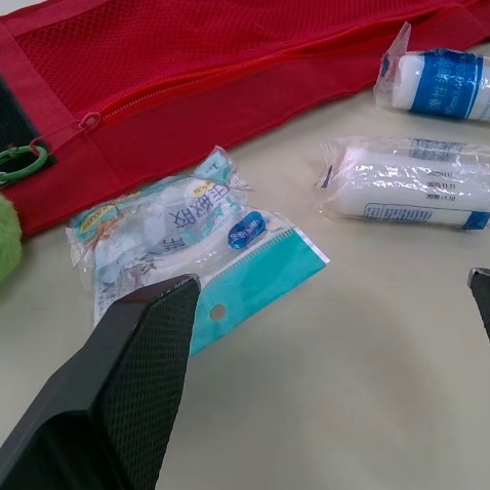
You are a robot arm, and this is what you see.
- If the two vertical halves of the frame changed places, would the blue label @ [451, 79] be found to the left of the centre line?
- yes
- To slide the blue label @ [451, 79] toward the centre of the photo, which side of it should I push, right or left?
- right
